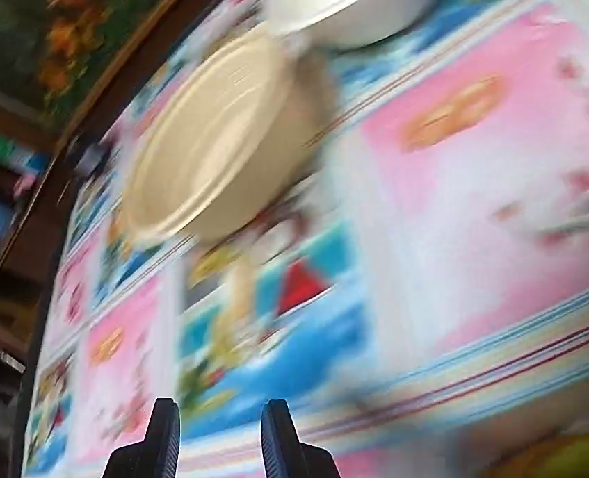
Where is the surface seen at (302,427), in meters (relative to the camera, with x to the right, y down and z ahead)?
(0.005, 0.073, 0.157)

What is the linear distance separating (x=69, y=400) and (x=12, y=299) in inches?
76.89

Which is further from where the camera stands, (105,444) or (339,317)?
(105,444)

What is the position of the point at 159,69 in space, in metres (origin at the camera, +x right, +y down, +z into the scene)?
(-0.184, -0.254, 0.573)

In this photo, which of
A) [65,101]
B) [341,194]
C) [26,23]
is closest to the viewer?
[341,194]

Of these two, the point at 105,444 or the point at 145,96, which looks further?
the point at 145,96

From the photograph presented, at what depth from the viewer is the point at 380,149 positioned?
19.9 cm

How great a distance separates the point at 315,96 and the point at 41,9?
4.133ft

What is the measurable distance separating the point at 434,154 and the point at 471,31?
0.262 ft

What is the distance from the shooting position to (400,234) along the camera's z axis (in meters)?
0.17

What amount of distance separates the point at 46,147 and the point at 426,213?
1.52 metres

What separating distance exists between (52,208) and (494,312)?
5.194 feet

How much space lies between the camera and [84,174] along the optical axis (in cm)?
55.2

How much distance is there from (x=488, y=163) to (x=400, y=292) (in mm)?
62

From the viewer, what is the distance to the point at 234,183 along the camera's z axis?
0.19m

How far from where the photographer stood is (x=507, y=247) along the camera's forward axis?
0.14 metres

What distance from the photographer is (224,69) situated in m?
0.27

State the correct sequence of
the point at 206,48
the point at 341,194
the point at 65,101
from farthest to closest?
the point at 65,101 > the point at 206,48 > the point at 341,194

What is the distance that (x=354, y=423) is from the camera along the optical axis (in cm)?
14.4

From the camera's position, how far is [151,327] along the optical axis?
0.899 feet

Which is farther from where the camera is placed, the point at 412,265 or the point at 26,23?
the point at 26,23

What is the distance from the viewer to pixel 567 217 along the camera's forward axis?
123mm

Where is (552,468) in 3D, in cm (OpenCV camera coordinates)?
(7.6, 5.8, 9.2)
